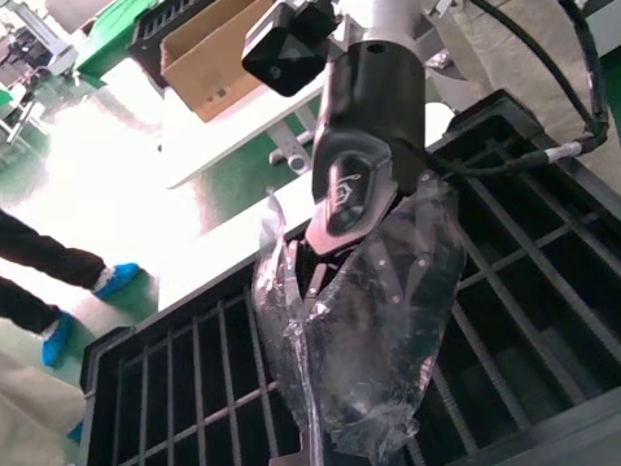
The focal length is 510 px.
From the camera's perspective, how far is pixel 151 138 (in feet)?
12.436

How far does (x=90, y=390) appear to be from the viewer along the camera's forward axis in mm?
592

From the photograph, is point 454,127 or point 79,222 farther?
point 79,222

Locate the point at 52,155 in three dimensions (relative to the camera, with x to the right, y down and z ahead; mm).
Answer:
(-2538, -767, 4883)

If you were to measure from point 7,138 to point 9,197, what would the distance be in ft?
6.668

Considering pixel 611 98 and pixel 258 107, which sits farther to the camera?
pixel 611 98

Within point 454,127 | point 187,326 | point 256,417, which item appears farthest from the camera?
point 187,326

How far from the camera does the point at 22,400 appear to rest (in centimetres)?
163.0

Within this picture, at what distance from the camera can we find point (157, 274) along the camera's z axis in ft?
8.043

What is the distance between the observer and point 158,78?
1.677m

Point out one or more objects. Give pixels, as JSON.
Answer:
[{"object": "packaging", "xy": [367, 327]}]

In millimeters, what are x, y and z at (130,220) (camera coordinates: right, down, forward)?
(-1091, -78, 3026)

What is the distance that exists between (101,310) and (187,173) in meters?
1.602

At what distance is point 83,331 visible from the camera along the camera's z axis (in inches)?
95.76

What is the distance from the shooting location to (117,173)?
12.021 feet

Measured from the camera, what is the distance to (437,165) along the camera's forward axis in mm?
544

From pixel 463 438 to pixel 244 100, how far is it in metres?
1.083

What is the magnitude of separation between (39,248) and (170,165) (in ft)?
4.303
